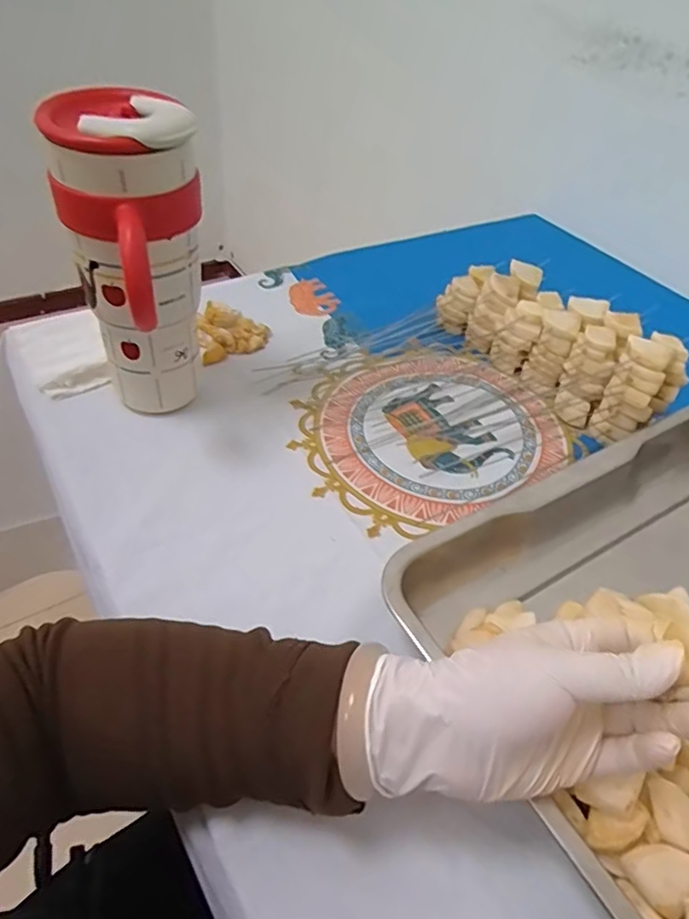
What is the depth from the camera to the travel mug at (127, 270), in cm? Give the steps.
Opposite edges: (106, 87), (183, 408)
Real size across the view ≈ 25.8 cm
Apparent size = √((183 − 106)² + (408 − 87)²) = 330 px
Focal length ≈ 590 px
Distance = focal length × real size / apparent size = 590 × 25.8 / 330 = 46.1 cm
